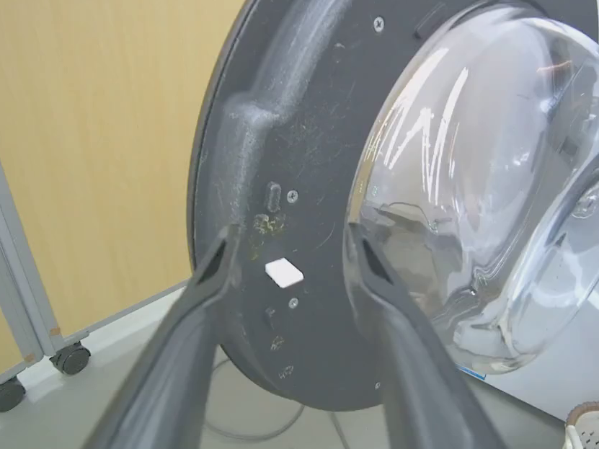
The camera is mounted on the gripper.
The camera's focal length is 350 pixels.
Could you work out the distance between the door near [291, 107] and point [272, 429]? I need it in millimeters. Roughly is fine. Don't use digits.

Six hundred fifteen millimetres.

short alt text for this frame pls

Gripper facing a round, clear-domed door

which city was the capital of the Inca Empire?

Cusco

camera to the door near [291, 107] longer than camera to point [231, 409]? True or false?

False.

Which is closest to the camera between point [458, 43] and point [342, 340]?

Point [458, 43].

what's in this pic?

Two blurry gripper fingers in front of a round dark grey panel with a bulging clear dome, which looks like the inner side of a front-loading washer door.

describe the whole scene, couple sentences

A round dark grey panel with screws, scuffs and a clear bulging dome fills much of the view, with two out-of-focus gripper fingers in front of it. Behind it on the left is a light wood-coloured panel with a grey metal frame on black casters. The floor is pale, with thin grey cabling on it and part of a whitish holed container at the bottom right.

